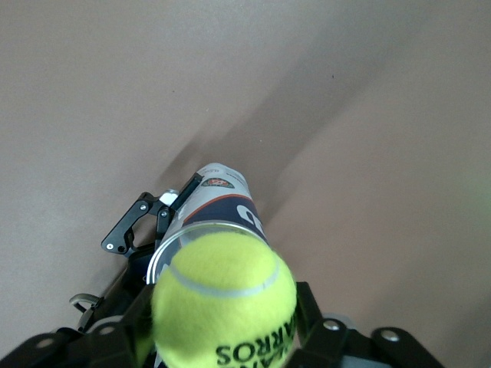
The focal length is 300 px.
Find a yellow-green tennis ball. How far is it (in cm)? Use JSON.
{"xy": [224, 300], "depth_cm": 11.5}
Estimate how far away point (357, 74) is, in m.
0.35
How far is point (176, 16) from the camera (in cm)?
30.6
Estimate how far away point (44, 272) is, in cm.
37.3
